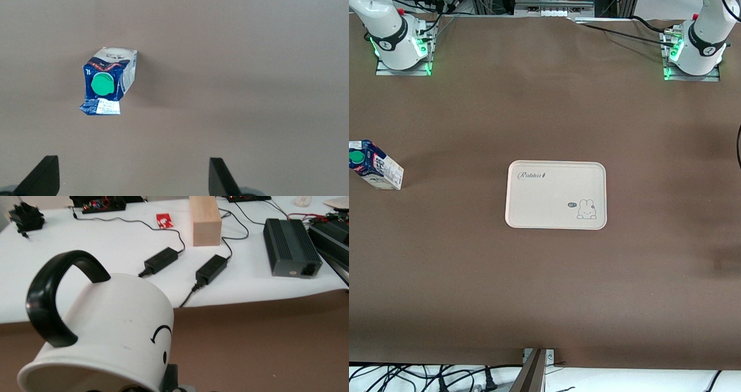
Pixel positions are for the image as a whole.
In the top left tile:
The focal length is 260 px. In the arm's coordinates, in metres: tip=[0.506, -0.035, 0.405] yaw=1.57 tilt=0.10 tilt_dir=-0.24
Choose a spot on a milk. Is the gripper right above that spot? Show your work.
Milk: at (109, 84)
Spot straight below the gripper: (150, 59)
Error right in the image ≈ -0.056 m
Error up in the image ≈ -0.003 m
Image right, in the arm's axes = (cos(yaw), sin(yaw)) = (cos(1.57), sin(1.57)) = (0.001, 1.000)
Image up, in the arm's axes = (-sin(yaw), cos(yaw)) = (-1.000, 0.001)
Move = error right · image right + error up · image up = -0.056 · (0.001, 1.000) + (-0.003) · (-1.000, 0.001) = (0.003, -0.056) m
Goal = tip + move = (0.506, -0.035) + (0.003, -0.056) = (0.509, -0.091) m
Length of the move = √(0.003² + (-0.056)²) = 0.056 m
Lined up (within 0.02 m)? 0.056 ≥ 0.02, so no
